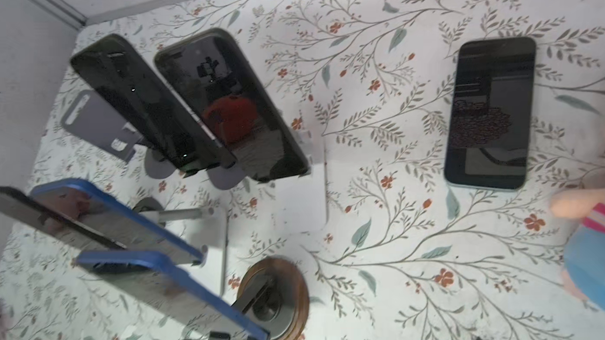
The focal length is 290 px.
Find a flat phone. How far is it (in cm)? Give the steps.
Position in the image: (491, 112)
Endpoints: (484, 188), (496, 38)
Size in pixels = √((496 - 484)² + (188 - 38)²) = 150 px
Real size ≈ 14.7 cm
Distance from the camera = focal length · real size / size in pixels = 290 · 14.7 / 150 = 28.4 cm
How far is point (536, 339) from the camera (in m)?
0.239
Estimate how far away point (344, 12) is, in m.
0.391
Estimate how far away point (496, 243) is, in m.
0.264
